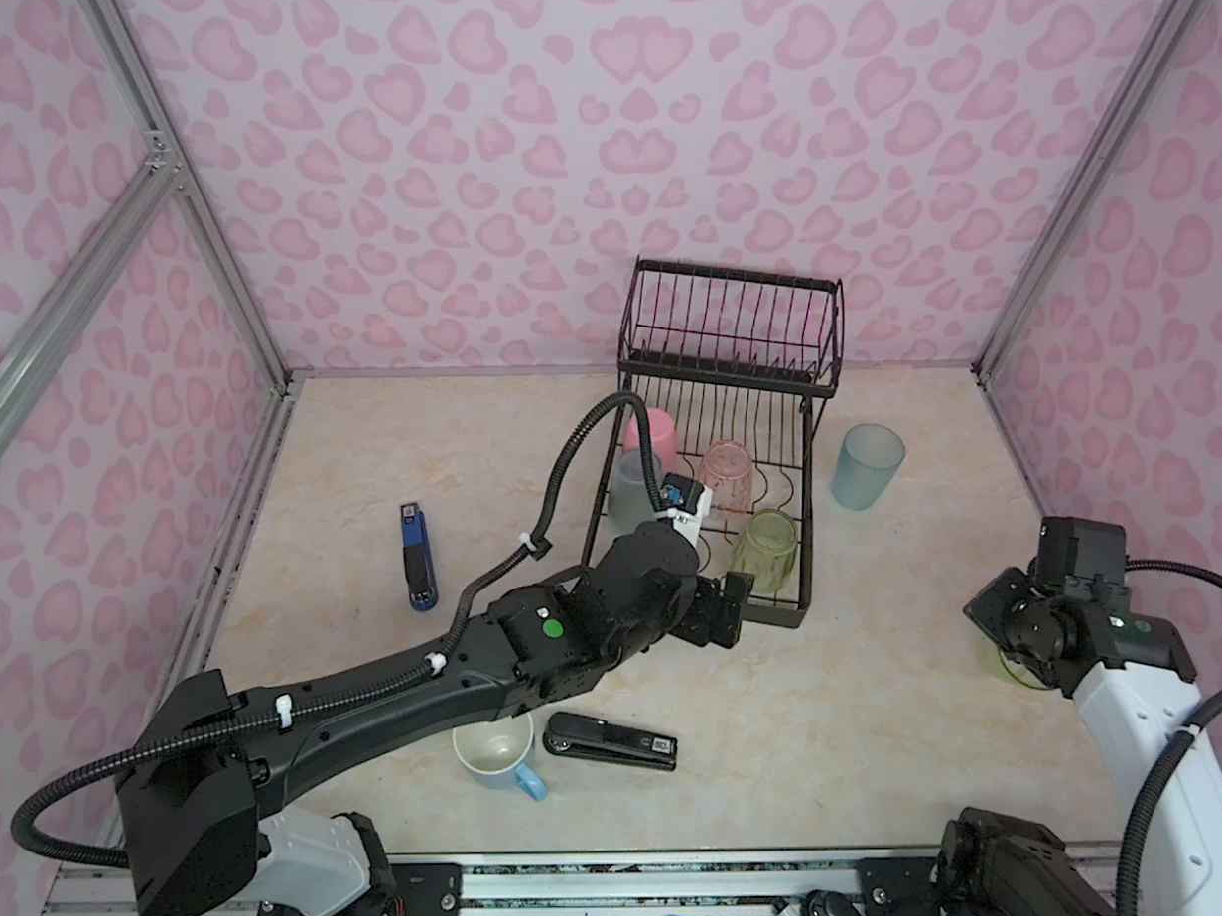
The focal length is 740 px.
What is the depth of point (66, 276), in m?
0.774
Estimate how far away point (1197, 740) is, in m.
0.472
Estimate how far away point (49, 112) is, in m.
0.769
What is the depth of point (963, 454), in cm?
112.6
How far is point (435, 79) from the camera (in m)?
0.907
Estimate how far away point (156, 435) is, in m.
0.950
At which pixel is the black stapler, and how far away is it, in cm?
(567, 732), 80.6 cm
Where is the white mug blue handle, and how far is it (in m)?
(494, 755), 0.839 m
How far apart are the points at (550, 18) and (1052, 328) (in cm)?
84.3
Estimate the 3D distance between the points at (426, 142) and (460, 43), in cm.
13.6
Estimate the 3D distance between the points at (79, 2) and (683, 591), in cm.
88.1
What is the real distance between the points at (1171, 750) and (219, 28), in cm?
110.8
